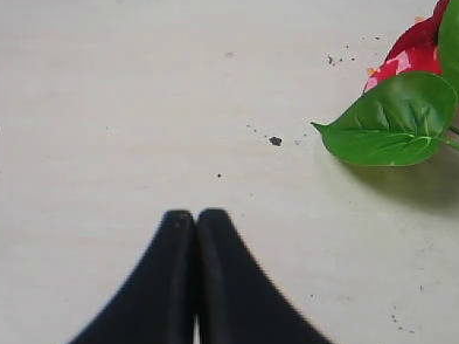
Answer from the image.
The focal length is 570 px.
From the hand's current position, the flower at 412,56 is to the right.
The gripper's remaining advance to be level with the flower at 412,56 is 26.5 centimetres.
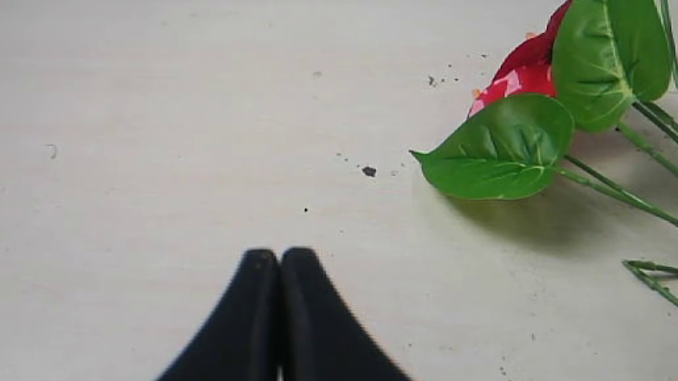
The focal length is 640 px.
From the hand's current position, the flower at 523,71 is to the right.
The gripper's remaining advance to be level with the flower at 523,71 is 27.0 centimetres.
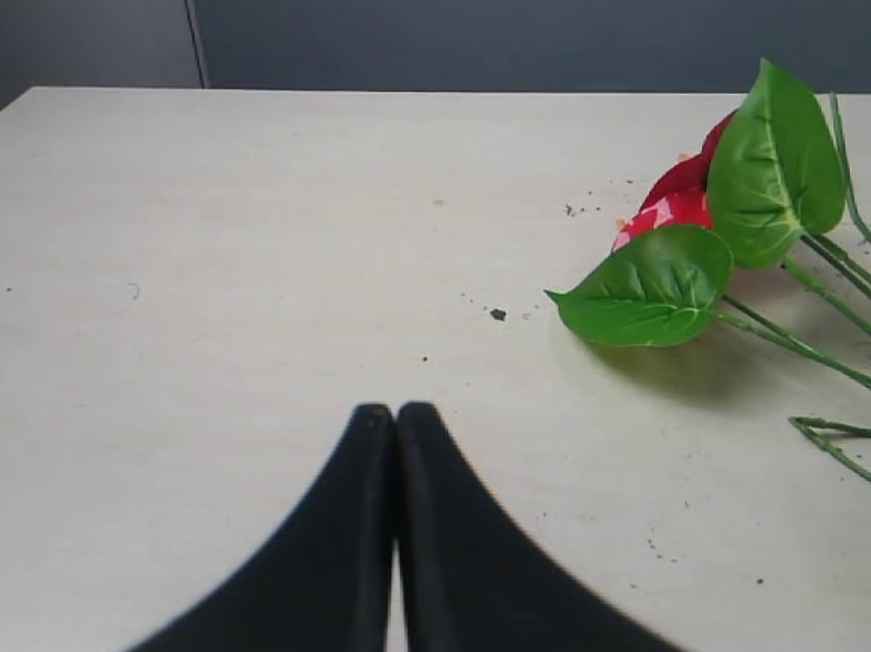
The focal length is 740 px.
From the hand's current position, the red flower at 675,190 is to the right.
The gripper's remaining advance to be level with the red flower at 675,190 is 27.5 centimetres.
